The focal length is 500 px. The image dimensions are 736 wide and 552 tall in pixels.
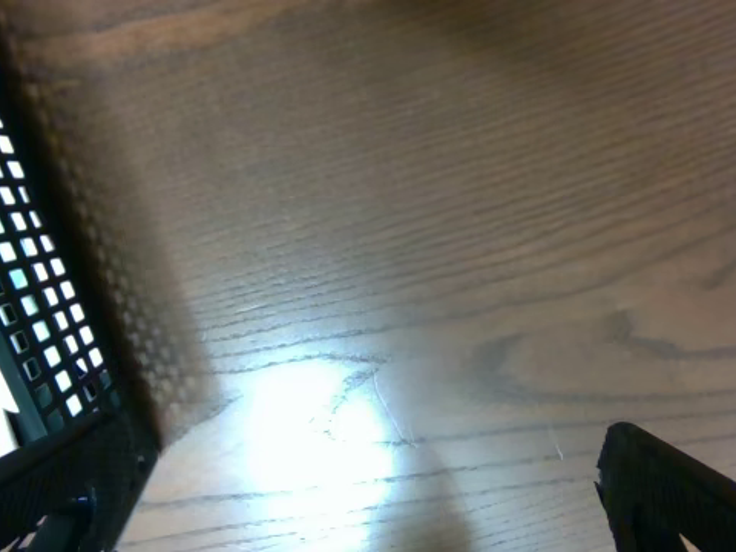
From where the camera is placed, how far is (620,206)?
0.827ft

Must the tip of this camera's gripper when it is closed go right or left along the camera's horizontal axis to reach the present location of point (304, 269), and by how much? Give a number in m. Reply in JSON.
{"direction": "left", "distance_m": 0.032}

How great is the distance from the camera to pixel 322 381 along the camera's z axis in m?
0.28

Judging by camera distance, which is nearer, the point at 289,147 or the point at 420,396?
the point at 289,147

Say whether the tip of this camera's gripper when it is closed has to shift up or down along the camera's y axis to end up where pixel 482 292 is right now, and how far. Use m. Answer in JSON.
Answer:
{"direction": "up", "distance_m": 0.026}

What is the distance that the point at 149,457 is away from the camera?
27.5 centimetres

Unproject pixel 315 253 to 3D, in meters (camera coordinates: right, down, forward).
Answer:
(-0.028, -0.012, 0.261)

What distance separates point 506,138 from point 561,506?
21.0 centimetres

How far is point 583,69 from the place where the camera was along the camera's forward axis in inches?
9.41

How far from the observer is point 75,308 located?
244 mm

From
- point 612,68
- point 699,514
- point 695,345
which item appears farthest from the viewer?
point 695,345

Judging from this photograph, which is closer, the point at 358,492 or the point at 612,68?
the point at 612,68

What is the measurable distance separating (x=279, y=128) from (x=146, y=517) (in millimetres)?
242

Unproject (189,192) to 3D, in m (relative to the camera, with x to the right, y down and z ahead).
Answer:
(-0.092, -0.043, 0.256)

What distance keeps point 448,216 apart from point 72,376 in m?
0.19

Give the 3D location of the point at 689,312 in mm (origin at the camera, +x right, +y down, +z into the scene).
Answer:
(169, 19, 262)

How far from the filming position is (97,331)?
0.843 ft

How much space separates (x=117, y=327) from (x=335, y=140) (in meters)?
0.16

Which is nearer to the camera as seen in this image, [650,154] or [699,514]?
[699,514]

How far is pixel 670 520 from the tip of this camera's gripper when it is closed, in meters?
0.05

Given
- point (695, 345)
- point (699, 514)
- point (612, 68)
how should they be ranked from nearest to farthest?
point (699, 514) < point (612, 68) < point (695, 345)

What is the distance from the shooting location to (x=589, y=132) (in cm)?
24.5

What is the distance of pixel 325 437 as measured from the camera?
0.928 ft

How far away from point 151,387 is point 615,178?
0.27 m

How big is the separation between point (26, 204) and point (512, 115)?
0.24 m

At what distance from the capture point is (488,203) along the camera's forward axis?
0.25m

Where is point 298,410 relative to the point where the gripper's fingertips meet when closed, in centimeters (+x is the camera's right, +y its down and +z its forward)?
(-3.8, 4.1, 18.5)
